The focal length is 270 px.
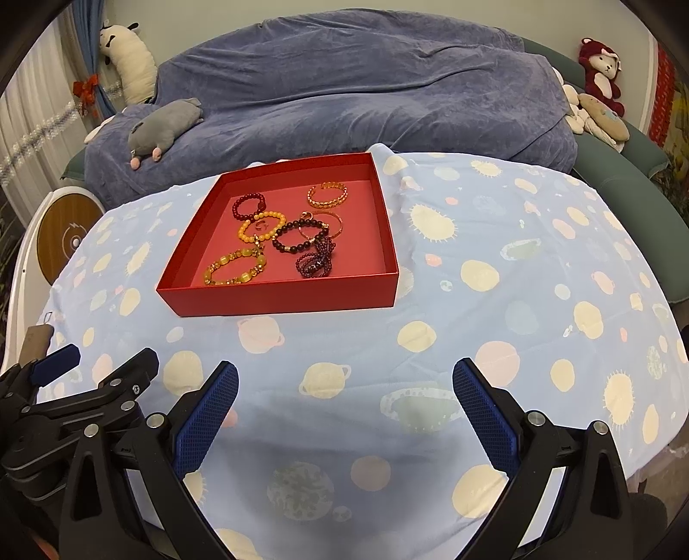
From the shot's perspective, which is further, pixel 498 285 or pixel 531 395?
pixel 498 285

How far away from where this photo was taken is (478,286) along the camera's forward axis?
25.8 cm

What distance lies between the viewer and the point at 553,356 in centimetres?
19.9

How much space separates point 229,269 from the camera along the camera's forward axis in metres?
0.300

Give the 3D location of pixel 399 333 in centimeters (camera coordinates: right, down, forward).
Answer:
(4.8, 3.9, 23.5)

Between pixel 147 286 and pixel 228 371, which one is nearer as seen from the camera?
pixel 228 371

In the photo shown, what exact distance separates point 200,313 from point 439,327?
24.1 cm

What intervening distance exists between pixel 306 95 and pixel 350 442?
1.285m

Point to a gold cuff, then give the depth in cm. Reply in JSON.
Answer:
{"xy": [327, 194], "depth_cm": 37.5}

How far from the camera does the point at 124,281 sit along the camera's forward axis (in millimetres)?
312

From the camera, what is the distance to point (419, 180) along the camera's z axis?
38.4 centimetres

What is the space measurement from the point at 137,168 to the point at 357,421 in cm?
126.4

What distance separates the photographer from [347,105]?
0.819 meters

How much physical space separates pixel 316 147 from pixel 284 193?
0.531 meters

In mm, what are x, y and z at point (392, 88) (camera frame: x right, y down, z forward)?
(210, -898, 932)

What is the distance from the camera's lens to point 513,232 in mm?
304

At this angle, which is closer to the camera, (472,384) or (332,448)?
(472,384)

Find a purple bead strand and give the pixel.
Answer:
[317,261]

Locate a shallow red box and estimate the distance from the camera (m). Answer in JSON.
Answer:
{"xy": [280, 300], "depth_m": 0.237}

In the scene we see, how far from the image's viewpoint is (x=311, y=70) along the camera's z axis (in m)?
0.908
